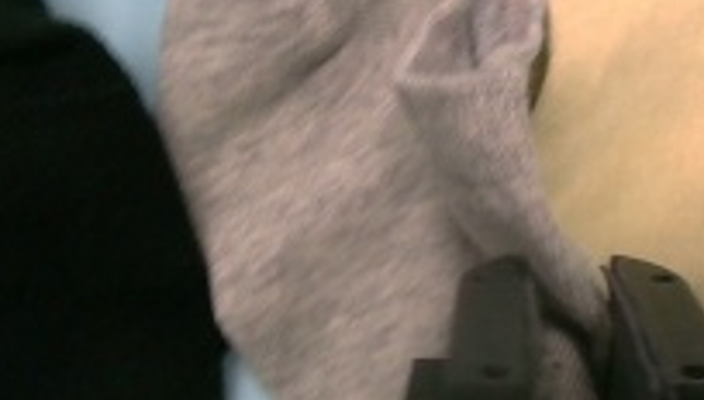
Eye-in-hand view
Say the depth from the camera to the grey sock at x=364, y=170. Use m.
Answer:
0.120 metres
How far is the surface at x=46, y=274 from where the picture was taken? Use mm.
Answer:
115 millimetres
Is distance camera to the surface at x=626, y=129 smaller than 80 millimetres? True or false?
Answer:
False
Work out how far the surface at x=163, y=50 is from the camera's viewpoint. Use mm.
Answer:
125 millimetres
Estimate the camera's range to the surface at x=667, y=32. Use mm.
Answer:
123 millimetres
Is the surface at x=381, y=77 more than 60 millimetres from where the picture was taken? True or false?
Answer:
True
